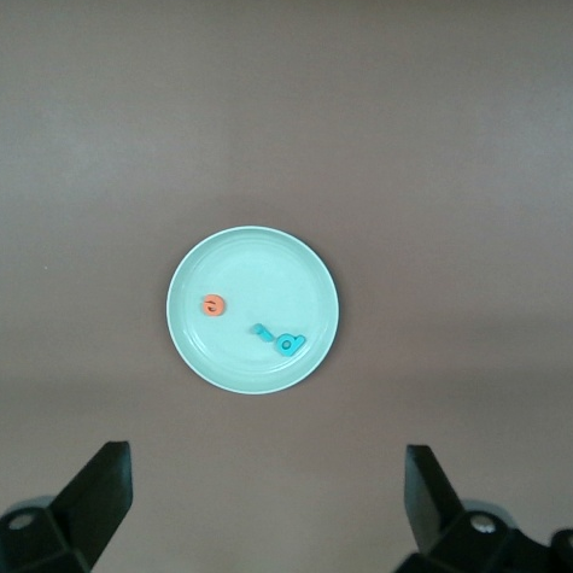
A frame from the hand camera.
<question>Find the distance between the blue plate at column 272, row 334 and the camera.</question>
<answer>about 56.3 cm</answer>
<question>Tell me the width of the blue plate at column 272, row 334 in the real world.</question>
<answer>about 19.9 cm</answer>
